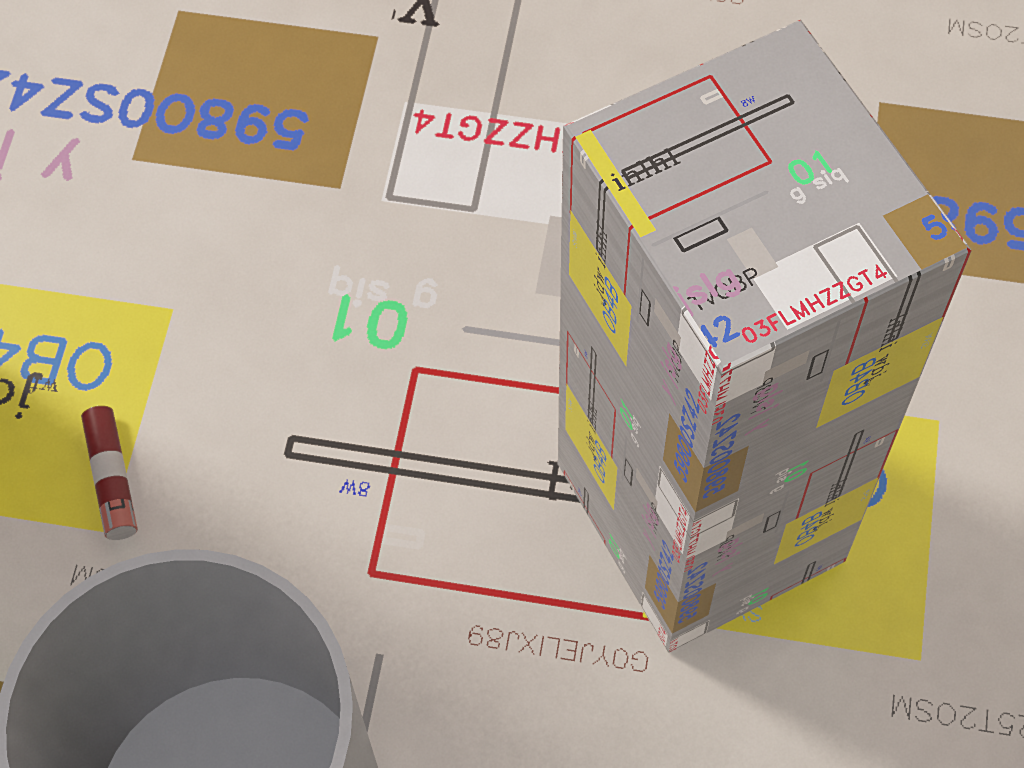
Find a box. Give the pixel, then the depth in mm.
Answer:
[740, 325], 401 mm

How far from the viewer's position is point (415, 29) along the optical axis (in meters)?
0.677

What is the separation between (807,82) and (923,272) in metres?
0.055

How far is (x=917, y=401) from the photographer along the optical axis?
606 millimetres

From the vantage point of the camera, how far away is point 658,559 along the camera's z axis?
52.7 cm

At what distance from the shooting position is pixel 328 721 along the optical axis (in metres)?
0.558

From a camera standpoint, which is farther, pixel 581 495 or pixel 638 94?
pixel 581 495

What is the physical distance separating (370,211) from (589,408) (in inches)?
6.05

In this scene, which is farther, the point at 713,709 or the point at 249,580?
the point at 713,709

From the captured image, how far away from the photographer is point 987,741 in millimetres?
556

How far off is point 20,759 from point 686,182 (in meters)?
0.220

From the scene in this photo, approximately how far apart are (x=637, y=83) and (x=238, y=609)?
262mm

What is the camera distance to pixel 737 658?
1.865 ft

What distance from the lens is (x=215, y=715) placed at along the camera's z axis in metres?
0.559

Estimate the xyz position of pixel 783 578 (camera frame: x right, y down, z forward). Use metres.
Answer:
(0.083, 0.059, 0.562)

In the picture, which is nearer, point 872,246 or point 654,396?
point 872,246

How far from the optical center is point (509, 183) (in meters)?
0.646

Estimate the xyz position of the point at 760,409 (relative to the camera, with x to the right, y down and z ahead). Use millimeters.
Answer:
(58, 6, 428)
